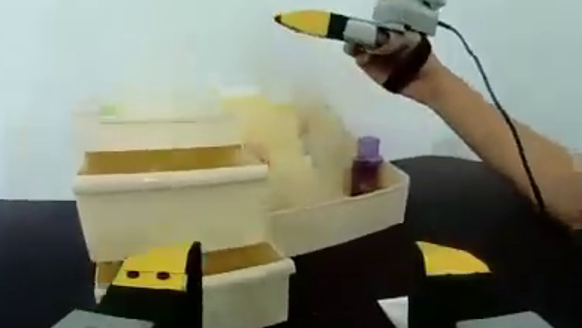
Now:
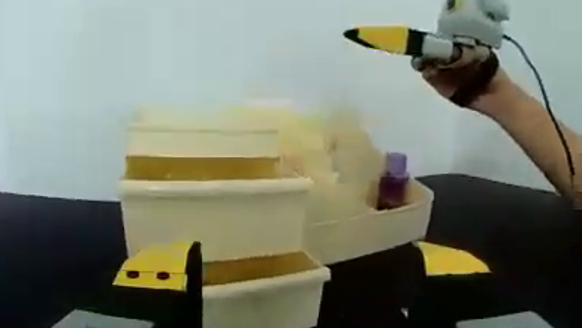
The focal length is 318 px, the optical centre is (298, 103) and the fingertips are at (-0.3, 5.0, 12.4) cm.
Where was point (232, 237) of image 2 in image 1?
[192, 230]
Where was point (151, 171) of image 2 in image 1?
[108, 165]
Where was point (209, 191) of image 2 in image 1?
[165, 183]
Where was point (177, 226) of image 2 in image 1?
[135, 221]
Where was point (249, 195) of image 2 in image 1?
[206, 185]
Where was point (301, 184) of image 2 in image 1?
[258, 172]
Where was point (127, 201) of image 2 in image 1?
[83, 198]
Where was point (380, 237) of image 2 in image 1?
[354, 224]
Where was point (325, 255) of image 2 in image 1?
[292, 246]
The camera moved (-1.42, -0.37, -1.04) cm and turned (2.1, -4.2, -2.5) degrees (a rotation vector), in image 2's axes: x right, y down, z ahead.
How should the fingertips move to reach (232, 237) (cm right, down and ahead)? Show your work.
Match in image 1: (192, 230)
Lens distortion: too large to triangulate
Estimated depth ≈ 19.4 cm
Right of the camera ≈ -4.4 cm
Down from the camera ≈ 8.9 cm
From the fingertips = (right, down, depth) - fingertips = (-4.4, 8.9, 19.4) - (-0.3, 5.0, 12.4) = (-4.1, 3.9, 7.0) cm
Between the fingers? no
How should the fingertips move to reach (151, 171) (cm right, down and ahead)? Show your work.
Match in image 1: (108, 165)
Lens distortion: too large to triangulate
Estimated depth ≈ 22.3 cm
Right of the camera ≈ -11.3 cm
Down from the camera ≈ 5.3 cm
From the fingertips = (right, down, depth) - fingertips = (-11.3, 5.3, 22.3) - (-0.3, 5.0, 12.4) = (-11.0, 0.3, 9.9) cm
Between the fingers? no
